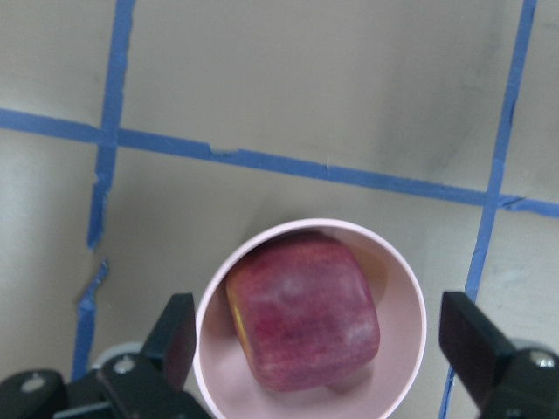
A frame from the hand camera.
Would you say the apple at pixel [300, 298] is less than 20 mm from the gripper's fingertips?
No
